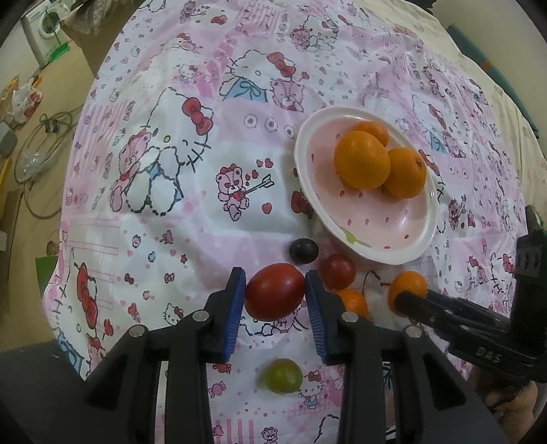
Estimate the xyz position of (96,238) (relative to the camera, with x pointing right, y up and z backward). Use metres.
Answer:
(-0.156, -0.015, -0.144)

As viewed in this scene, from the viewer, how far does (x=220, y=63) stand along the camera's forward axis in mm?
224

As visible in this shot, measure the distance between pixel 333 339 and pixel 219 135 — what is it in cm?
19.9

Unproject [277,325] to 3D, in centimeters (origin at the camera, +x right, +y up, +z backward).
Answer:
(0.3, -8.8, -17.1)

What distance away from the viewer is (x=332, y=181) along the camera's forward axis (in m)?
0.224

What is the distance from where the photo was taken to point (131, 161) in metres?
0.162

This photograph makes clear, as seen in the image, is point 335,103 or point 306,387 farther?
point 335,103

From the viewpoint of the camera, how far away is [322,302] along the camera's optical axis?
88 mm

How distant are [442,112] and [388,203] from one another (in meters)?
0.310

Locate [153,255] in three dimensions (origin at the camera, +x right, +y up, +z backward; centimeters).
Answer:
(-9.6, -2.7, -15.4)

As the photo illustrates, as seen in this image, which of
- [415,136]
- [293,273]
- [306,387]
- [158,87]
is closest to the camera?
[293,273]

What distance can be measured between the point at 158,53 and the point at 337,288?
36.8cm

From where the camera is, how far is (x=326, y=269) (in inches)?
7.31

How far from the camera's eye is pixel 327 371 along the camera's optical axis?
160 millimetres

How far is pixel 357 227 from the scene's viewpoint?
0.214 metres

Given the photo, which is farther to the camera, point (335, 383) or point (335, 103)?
point (335, 103)

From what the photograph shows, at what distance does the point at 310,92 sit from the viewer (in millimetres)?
241

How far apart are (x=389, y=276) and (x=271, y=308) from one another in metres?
0.157

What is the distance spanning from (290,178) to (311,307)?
13.4 centimetres

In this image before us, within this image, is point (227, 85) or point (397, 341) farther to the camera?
point (227, 85)

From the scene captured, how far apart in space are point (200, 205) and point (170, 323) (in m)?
0.100

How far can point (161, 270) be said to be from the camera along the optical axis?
15.3 cm

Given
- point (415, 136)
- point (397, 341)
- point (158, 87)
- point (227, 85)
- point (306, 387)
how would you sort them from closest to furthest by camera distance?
1. point (397, 341)
2. point (306, 387)
3. point (158, 87)
4. point (227, 85)
5. point (415, 136)
